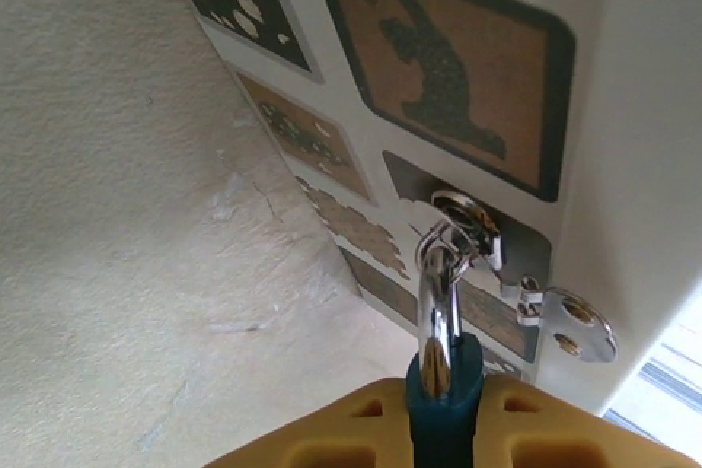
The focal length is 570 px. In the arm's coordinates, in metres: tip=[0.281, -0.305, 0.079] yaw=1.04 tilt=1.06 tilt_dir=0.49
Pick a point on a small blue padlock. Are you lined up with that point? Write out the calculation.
Small blue padlock: pixel (443, 406)
Where the gripper would land if it went straight down: (189, 232)
Gap right in the picture ≈ -0.004 m
Gap up in the picture ≈ 0.017 m, ignoring height (the point only appears below the landing spot because of the viewpoint)
Picture right, in the arm's axes = (cos(yaw), sin(yaw)) = (cos(1.04), sin(1.04)) = (0.506, 0.862)
Picture up, in the arm's axes = (-sin(yaw), cos(yaw)) = (-0.862, 0.506)
Move = gap right × picture right + gap up × picture up = -0.004 × (0.506, 0.862) + 0.017 × (-0.862, 0.506) = (-0.017, 0.005) m
New position = tip + move = (0.281, -0.305) + (-0.017, 0.005) = (0.264, -0.300) m
Length of the move = √((-0.017)² + 0.005²) = 0.018 m
Lined up (within 0.02 m)? 0.018 < 0.02, so yes
